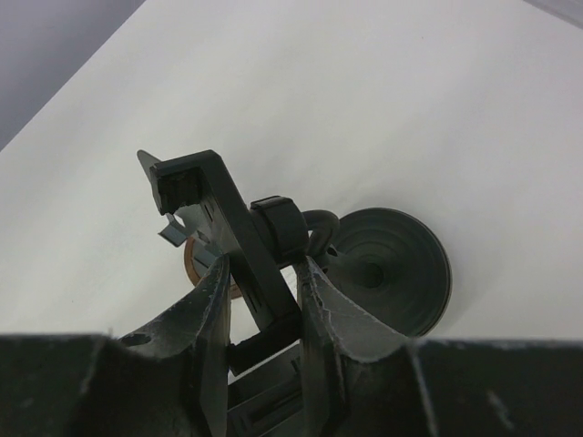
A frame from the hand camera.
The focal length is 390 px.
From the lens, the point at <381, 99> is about 395 millimeters away.
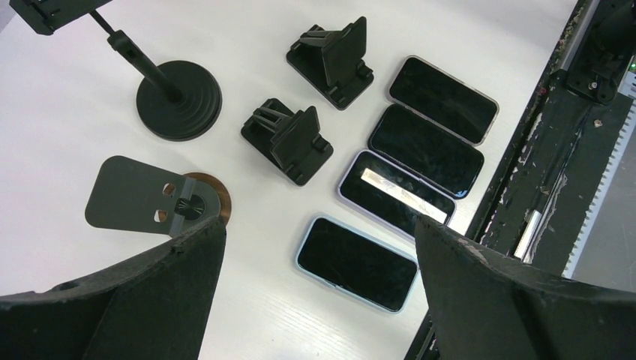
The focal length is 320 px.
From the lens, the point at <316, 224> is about 416 millimeters away.
